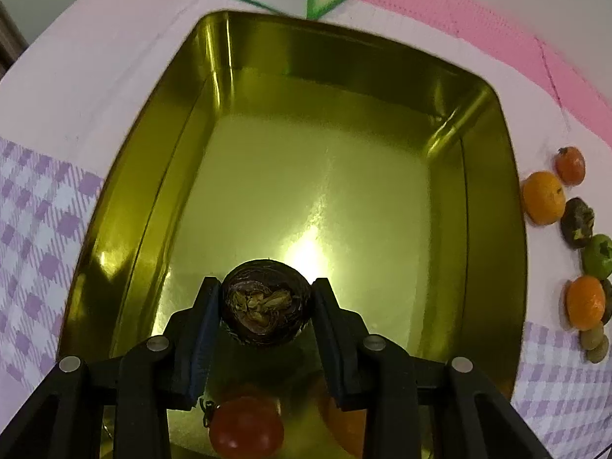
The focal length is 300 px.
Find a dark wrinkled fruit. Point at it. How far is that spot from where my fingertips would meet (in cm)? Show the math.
Where the fingertips would meet: pixel (266, 287), depth ≈ 13.1 cm
Dark wrinkled fruit: pixel (266, 302), depth ≈ 10.8 cm
Forward = object depth − fingertip depth = 10.8 − 13.1 = -2.3 cm
Right of the fingertips ≈ 0.0 cm
Down from the fingertips ≈ 0.0 cm
Distance = √(forward² + right² + down²) = √((-2.3)² + 0.0² + 0.0²) = 2.3 cm
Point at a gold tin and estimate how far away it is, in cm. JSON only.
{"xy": [492, 190], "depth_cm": 12.9}
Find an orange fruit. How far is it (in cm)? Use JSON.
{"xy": [347, 425], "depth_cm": 9.4}
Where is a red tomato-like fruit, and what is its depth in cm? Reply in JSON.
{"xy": [247, 427], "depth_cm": 9.4}
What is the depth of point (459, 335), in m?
0.129
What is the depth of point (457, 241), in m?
0.148
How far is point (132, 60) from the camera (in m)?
0.191
